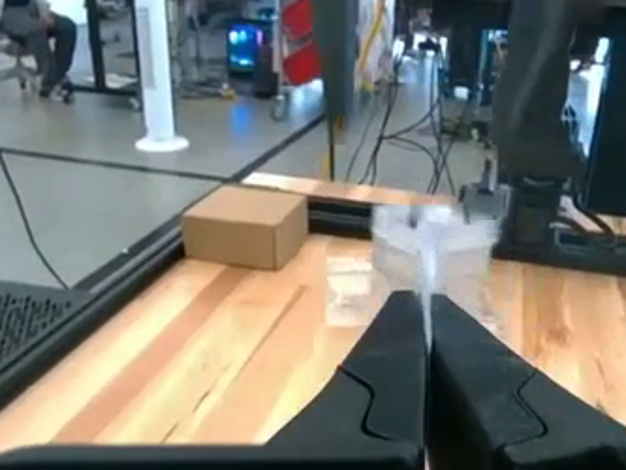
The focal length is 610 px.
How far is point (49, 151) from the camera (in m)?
3.501
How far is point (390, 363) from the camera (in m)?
0.076
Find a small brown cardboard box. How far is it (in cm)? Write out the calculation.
Pixel: (247, 222)
Edges: (182, 218), (305, 235)
Apparent size = sqrt((305 - 182)**2 + (235 - 218)**2) = 124 px
Actual size ~ 13.5 cm
Depth = focal length * actual size / apparent size = 610 * 13.5 / 124 = 66.4 cm
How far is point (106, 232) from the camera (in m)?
2.543
